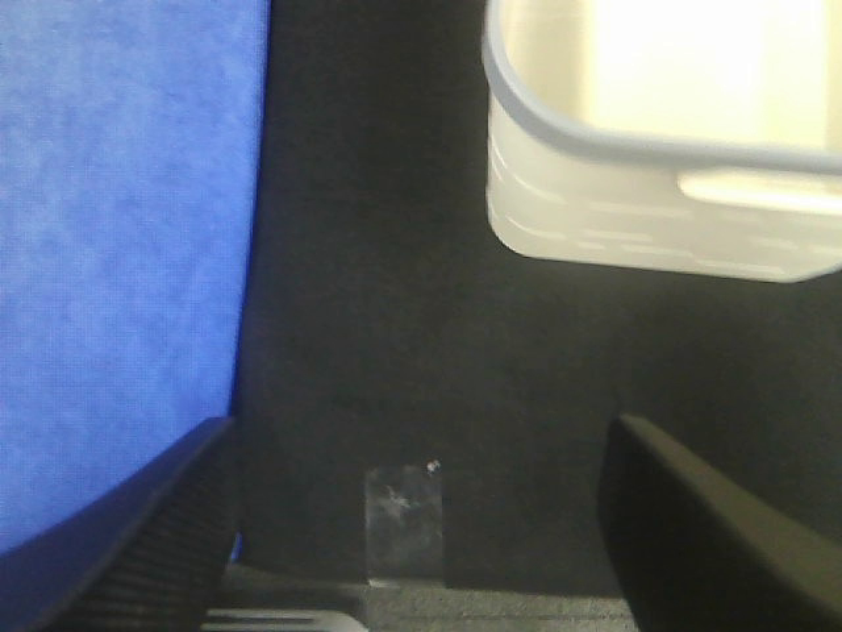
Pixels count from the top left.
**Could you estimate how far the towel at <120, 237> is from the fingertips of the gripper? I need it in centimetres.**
approx. 38.0 cm

